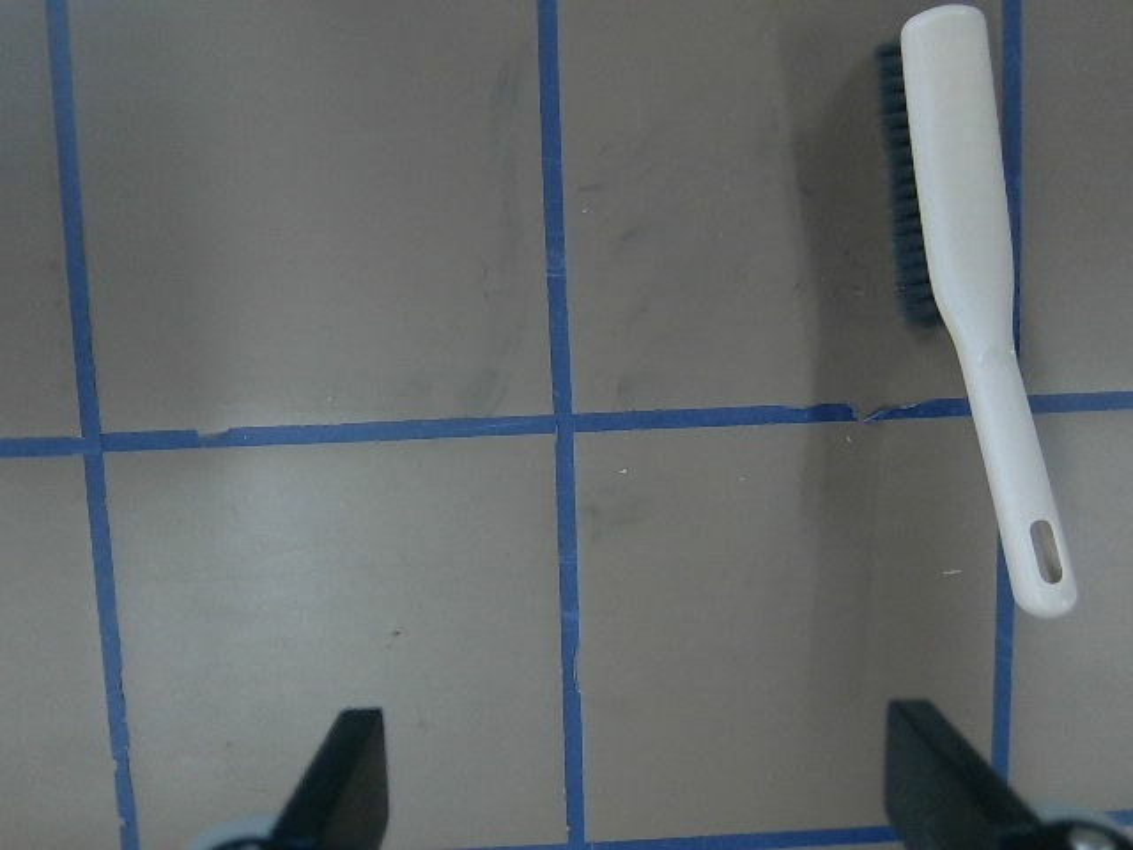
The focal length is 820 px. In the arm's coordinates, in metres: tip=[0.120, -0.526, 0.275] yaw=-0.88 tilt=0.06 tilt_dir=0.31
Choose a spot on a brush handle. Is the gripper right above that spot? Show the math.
Brush handle: at (1045, 588)
Where the gripper would land: (584, 513)
Error right in the picture ≈ 0.196 m
Error up in the picture ≈ -0.023 m
Picture right, in the arm's axes = (cos(yaw), sin(yaw)) = (cos(-0.88), sin(-0.88)) = (0.637, -0.771)
Picture up, in the arm's axes = (-sin(yaw), cos(yaw)) = (0.771, 0.637)
Move = error right × picture right + error up × picture up = 0.196 × (0.637, -0.771) + (-0.023) × (0.771, 0.637) = (0.107, -0.166) m
Goal = tip + move = (0.120, -0.526) + (0.107, -0.166) = (0.227, -0.692) m
Length of the move = √(0.107² + (-0.166)²) = 0.197 m
Lined up (within 0.02 m)? 0.197 ≥ 0.02, so no
